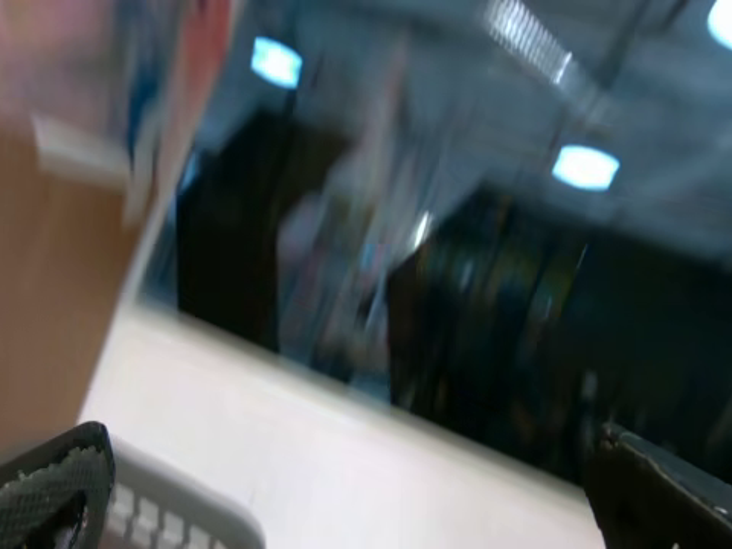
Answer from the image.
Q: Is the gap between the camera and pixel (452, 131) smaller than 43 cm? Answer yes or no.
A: no
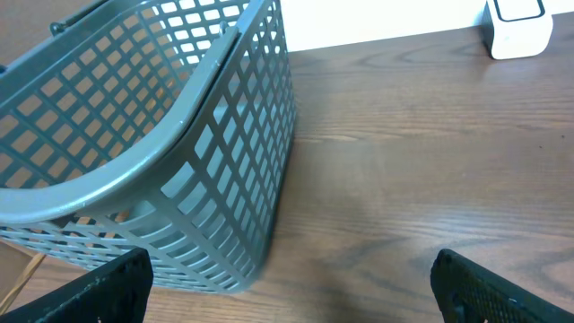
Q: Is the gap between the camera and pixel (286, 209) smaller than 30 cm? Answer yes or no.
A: no
